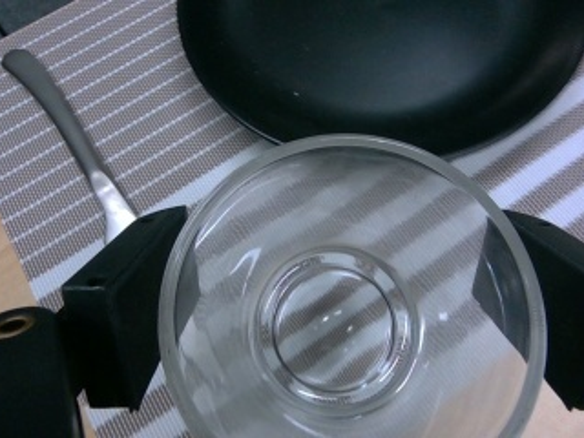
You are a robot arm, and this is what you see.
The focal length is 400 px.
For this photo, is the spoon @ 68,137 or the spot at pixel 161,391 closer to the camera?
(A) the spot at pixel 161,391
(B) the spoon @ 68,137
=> A
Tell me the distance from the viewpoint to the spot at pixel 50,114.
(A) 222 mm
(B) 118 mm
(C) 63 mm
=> A
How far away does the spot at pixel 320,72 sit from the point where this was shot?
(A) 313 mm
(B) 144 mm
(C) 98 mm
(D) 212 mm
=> D
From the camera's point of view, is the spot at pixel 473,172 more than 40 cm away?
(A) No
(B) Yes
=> A
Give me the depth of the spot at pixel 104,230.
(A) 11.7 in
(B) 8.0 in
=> B
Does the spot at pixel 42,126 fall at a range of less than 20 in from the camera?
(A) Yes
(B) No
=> A
